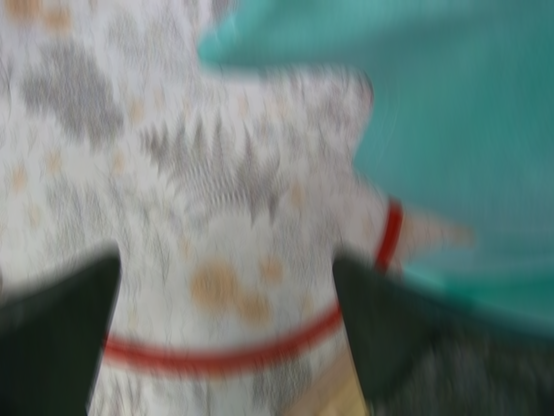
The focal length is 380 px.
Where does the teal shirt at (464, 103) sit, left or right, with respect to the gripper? Right
